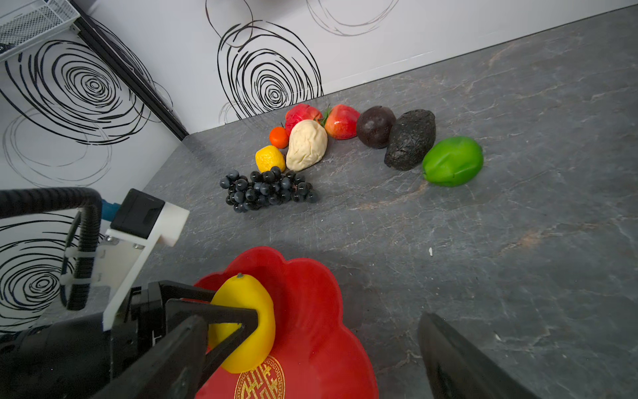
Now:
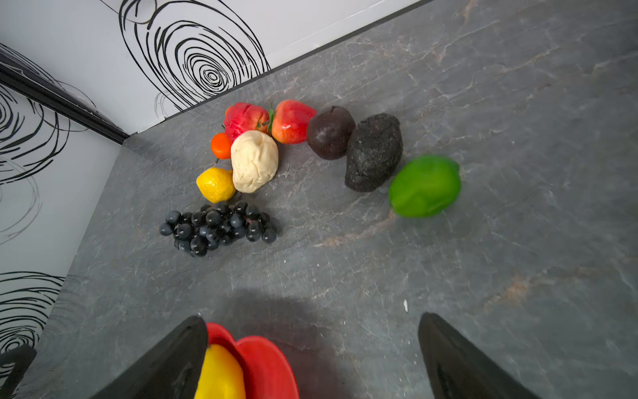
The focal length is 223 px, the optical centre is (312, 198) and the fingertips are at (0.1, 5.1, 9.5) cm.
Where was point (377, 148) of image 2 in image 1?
[416, 129]
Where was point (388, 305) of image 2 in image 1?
[415, 251]
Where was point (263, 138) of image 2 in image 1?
[318, 126]
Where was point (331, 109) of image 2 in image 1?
[379, 106]
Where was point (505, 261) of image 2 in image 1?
[520, 219]
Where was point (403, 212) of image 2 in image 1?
[433, 176]
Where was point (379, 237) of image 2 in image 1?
[410, 203]
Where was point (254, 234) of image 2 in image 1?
[299, 196]
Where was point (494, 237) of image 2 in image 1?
[511, 203]
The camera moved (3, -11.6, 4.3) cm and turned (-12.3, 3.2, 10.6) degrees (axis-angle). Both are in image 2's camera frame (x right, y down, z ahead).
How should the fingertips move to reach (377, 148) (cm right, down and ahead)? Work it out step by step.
In image 1: (416, 129)
Lens distortion: small
Corrected for the turn = (416, 129) rotated by (12.3, -3.2, -10.6) degrees = (391, 55)
Disparity in y = 55 - 148 = -93 px
Pixels from centre = 55 - 198 = -143 px
Depth = (focal length · move down - pixels from centre · move ahead) / disparity = (223 · (-11.6) - (-143) · 4.3) / (-93) = (-2586.8 - (-614.9)) / (-93) = -1971.9 / (-93) = 21.2 cm
Right of the camera ≈ 6.3 cm
Down from the camera ≈ -4.5 cm
From the fingertips = (right, down, depth) - fingertips = (6.3, -4.5, 21.2) - (0.1, 5.1, 9.5) = (6.2, -9.6, 11.7) cm
Between the fingers? no
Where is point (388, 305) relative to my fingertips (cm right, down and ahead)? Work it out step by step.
In image 1: (415, 251)
Lens distortion: small
Corrected for the turn = (415, 251) rotated by (12.3, -3.2, -10.6) degrees = (402, 184)
Disparity in y = 184 - 305 = -121 px
Pixels from centre = 184 - 198 = -14 px
Depth = (focal length · move down - pixels from centre · move ahead) / disparity = (223 · (-11.6) - (-14) · 4.3) / (-121) = (-2586.8 - (-60.2)) / (-121) = -2526.6 / (-121) = 20.9 cm
Right of the camera ≈ 7.2 cm
Down from the camera ≈ 9.3 cm
From the fingertips = (right, down, depth) - fingertips = (7.2, 9.3, 20.9) - (0.1, 5.1, 9.5) = (7.1, 4.2, 11.4) cm
Between the fingers? no
